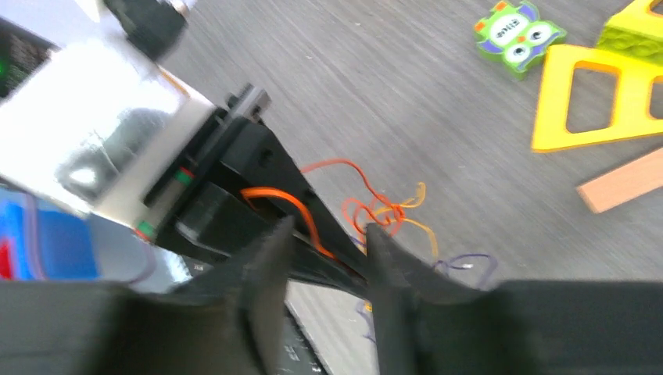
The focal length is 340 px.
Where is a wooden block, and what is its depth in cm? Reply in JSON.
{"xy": [634, 180], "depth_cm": 26.3}
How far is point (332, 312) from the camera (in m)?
0.377
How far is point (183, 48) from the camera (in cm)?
56.1
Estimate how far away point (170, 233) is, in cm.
13.0
